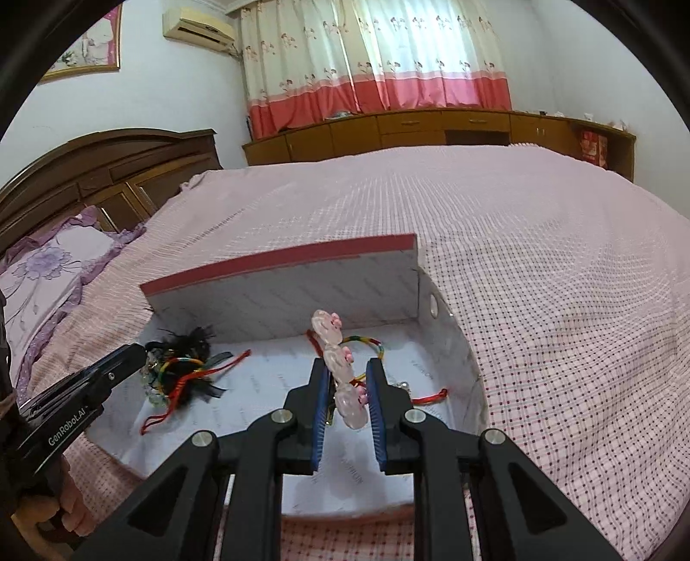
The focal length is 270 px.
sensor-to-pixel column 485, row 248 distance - 10.9 inches
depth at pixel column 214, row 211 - 28.8 inches
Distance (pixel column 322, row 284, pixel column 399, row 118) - 81.9 inches
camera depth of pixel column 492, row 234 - 11.7 inches
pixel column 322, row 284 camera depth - 8.2 inches
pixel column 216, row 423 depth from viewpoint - 6.8 inches
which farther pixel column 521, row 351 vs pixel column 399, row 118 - pixel column 399, row 118
